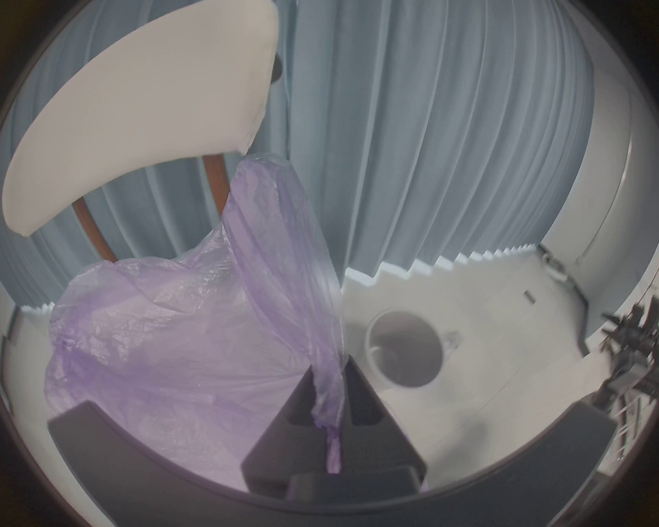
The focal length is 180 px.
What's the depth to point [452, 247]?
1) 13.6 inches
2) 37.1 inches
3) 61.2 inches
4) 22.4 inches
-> 2
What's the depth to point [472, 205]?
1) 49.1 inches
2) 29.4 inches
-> 2
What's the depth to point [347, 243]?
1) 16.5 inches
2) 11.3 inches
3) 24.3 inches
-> 3
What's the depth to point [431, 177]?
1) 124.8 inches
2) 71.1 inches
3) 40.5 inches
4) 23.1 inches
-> 4
